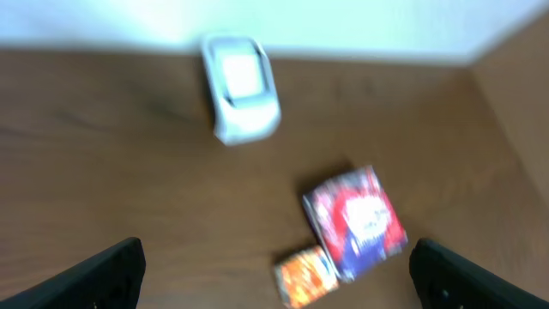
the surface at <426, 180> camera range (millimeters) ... 569
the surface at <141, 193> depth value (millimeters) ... 347
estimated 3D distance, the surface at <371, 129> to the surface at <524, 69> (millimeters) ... 513
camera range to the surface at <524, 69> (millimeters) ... 719
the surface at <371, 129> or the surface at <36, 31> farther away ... surface at <371, 129>
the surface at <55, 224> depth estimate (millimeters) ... 301
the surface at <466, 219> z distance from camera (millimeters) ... 574
